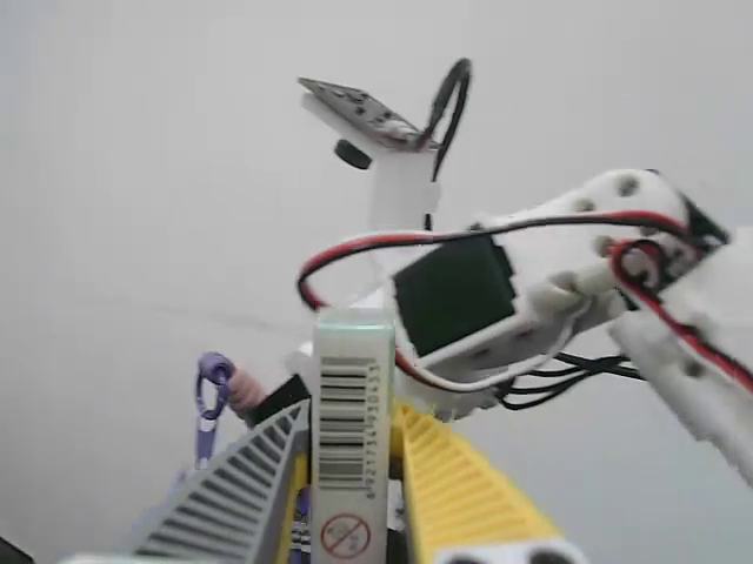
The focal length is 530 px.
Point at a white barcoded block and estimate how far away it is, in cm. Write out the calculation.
Position in the image: (351, 429)
Edges: (312, 435), (390, 437)
Apparent size = √((390 − 312)² + (437 − 435)²) = 78 px
Actual size ≈ 1.7 cm
Depth = focal length × actual size / apparent size = 530 × 1.7 / 78 = 11.6 cm
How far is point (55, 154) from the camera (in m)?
1.191
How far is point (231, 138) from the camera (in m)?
0.936
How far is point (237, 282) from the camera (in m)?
0.917
